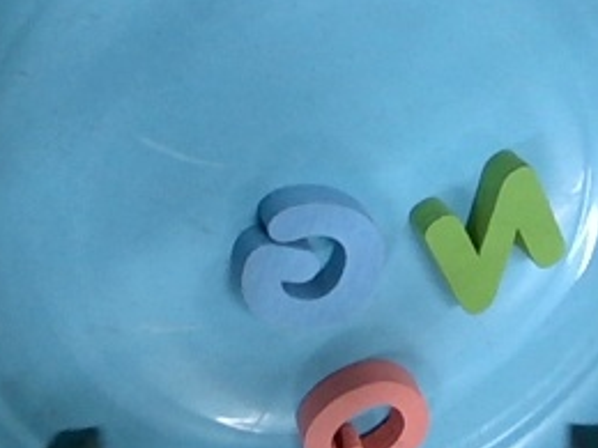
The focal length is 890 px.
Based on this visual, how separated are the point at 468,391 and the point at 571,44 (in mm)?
94

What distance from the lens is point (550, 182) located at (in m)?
0.205

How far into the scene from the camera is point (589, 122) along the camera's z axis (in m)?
0.199

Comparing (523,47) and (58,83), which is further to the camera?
(523,47)

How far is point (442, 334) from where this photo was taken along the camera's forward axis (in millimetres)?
220

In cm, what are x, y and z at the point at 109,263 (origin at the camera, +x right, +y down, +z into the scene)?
(-3.8, 0.7, 18.7)

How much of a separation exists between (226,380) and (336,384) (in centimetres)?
2.6

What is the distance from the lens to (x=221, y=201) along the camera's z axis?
0.187 meters

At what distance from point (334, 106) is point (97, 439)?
0.077 metres

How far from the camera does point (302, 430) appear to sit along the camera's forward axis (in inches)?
8.59

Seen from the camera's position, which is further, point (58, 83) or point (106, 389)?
point (106, 389)

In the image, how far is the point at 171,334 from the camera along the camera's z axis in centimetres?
20.0

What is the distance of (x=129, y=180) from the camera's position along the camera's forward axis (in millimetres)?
179

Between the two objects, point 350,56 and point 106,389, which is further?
point 106,389

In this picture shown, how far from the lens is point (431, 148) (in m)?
0.193

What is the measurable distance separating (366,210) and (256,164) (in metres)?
0.028

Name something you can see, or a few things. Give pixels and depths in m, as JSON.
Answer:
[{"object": "blue plate", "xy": [116, 102], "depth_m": 0.170}]

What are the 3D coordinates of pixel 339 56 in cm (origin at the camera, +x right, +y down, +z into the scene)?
(0.8, -3.4, 17.7)
